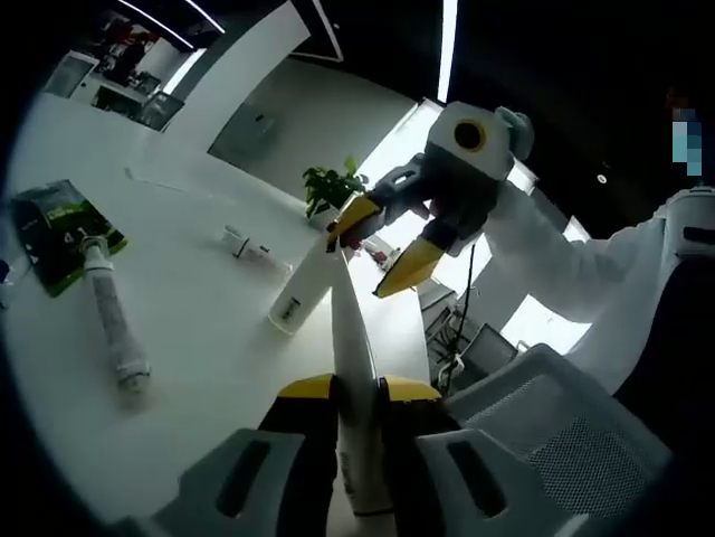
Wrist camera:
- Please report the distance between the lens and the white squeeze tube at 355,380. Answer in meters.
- 0.101 m
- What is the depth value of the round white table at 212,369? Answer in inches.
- 5.3 in
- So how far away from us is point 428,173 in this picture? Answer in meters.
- 0.191 m
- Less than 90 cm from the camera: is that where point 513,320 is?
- nope
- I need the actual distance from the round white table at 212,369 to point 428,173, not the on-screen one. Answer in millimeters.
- 237 mm
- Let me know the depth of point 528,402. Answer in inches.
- 8.4 in
